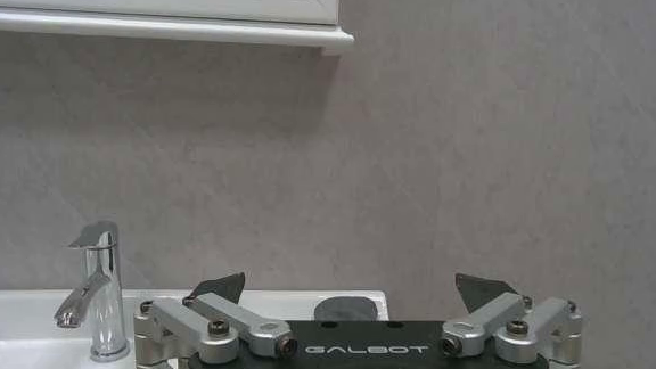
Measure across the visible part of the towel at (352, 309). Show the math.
Physical size ≈ 9.0 cm
Opposite edges: (314, 309), (377, 309)
Size in the image = 377 − 314 = 63 px
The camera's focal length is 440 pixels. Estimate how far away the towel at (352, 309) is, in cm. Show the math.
Distance from the camera = focal length × physical size / size in the image = 440 × 9.0 / 63 = 62.9 cm
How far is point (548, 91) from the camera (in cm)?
67.6
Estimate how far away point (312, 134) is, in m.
0.654
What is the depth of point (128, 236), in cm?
65.2
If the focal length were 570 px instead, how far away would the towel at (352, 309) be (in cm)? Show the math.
Distance from the camera = focal length × physical size / size in the image = 570 × 9.0 / 63 = 81.4 cm
